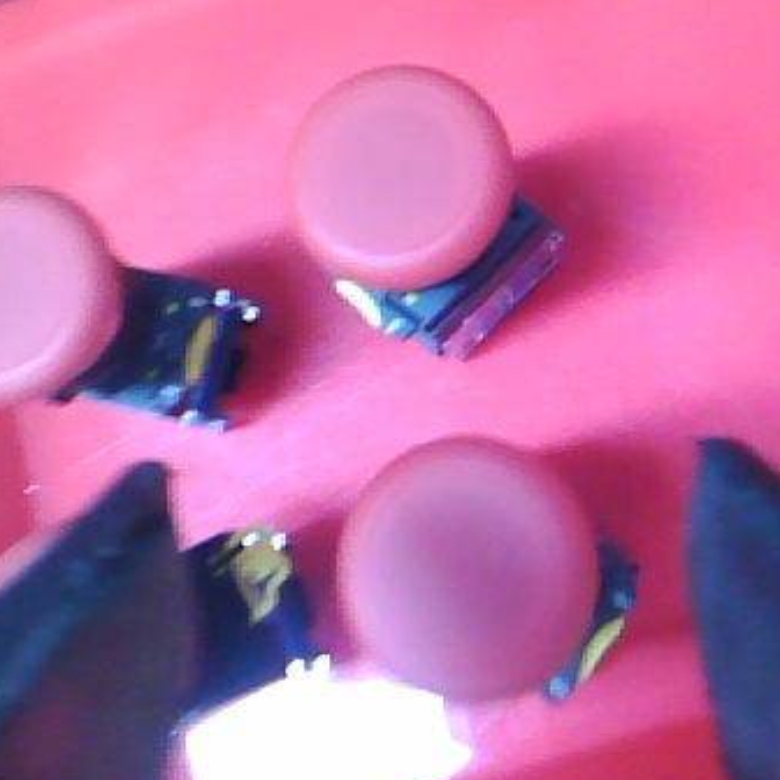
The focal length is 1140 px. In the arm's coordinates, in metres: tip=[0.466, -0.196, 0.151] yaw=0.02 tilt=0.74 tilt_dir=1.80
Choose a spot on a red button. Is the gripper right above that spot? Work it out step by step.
Red button: pixel (402, 161)
Spot straight below the gripper: (521, 573)
Gap right in the image: about -0.016 m
Gap up in the image: about 0.064 m
Image right, in the arm's axes = (cos(yaw), sin(yaw)) = (cos(0.02), sin(0.02)) = (1.000, 0.020)
Image up, in the arm's axes = (-sin(yaw), cos(yaw)) = (-0.020, 1.000)
Move = gap right * image right + gap up * image up = -0.016 * (1.000, 0.020) + 0.064 * (-0.020, 1.000) = (-0.017, 0.064) m
Goal = tip + move = (0.466, -0.196) + (-0.017, 0.064) = (0.449, -0.132) m
Distance to move = sqrt((-0.017)^2 + 0.064^2) = 0.066 m
Lined up (within 0.02 m)? 0.066 >= 0.02, so no
